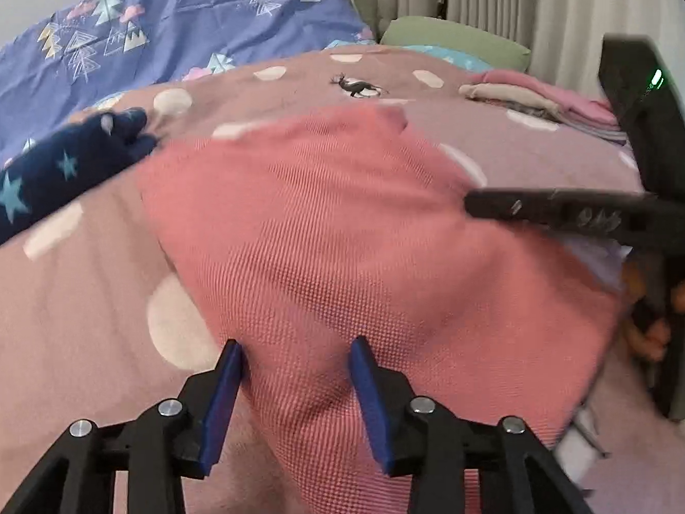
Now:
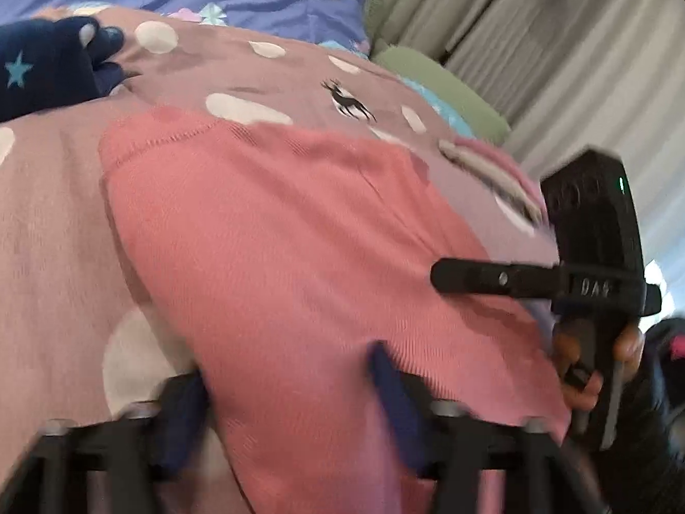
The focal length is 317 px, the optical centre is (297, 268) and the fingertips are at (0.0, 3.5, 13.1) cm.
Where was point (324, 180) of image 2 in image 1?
[302, 152]
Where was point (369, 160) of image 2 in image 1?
[342, 125]
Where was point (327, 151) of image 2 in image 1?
[303, 130]
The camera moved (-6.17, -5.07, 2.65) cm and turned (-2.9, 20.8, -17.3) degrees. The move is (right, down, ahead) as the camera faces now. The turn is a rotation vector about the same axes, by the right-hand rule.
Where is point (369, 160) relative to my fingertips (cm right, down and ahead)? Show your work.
Same point in image 1: (342, 125)
Lens distortion: small
Corrected for the turn = (342, 125) rotated by (2.9, -20.8, 17.3) degrees = (271, 110)
Shift in x = 271 - 369 = -98 px
Pixels from centre = 271 - 297 = -26 px
Depth = (focal length * move right - pixels from centre * move ahead) / shift = (317 * (-6.17) - (-26) * 2.65) / (-98) = (-1955.89 - (-68.9)) / (-98) = -1886.99 / (-98) = 19.3 cm
Right of the camera ≈ 4.6 cm
Down from the camera ≈ -7.0 cm
Offset = (right, down, depth) - fingertips = (4.6, -7.0, 19.3) - (0.0, 3.5, 13.1) = (4.6, -10.5, 6.2) cm
Is that point where the fingertips would close? no
